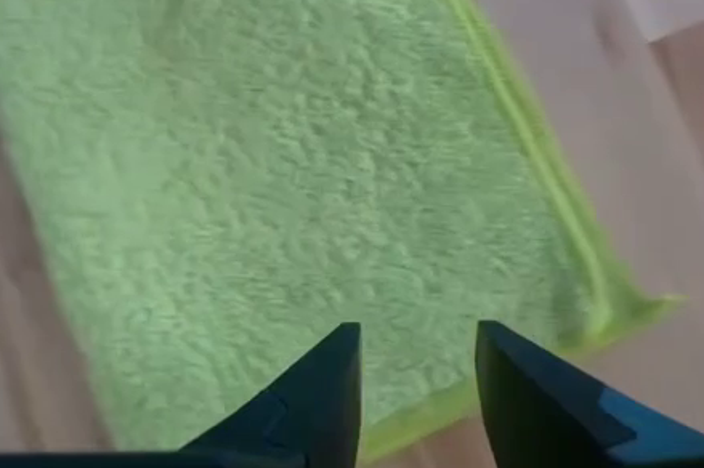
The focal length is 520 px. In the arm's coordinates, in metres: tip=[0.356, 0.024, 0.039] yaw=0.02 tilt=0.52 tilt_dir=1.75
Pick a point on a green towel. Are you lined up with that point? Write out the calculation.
Green towel: pixel (292, 173)
Where the gripper would land: (418, 340)
Gap right in the picture: about -0.039 m
Gap up in the picture: about 0.051 m
Picture right, in the arm's axes = (cos(yaw), sin(yaw)) = (cos(0.02), sin(0.02)) = (1.000, 0.020)
Picture up, in the arm's axes = (-sin(yaw), cos(yaw)) = (-0.020, 1.000)
Move = gap right * picture right + gap up * picture up = -0.039 * (1.000, 0.020) + 0.051 * (-0.020, 1.000) = (-0.040, 0.050) m
Target = tip + move = (0.356, 0.024) + (-0.040, 0.050) = (0.316, 0.074) m
Distance to move = sqrt((-0.040)^2 + 0.050^2) = 0.064 m
Lined up (within 0.02 m)? 0.064 >= 0.02, so no
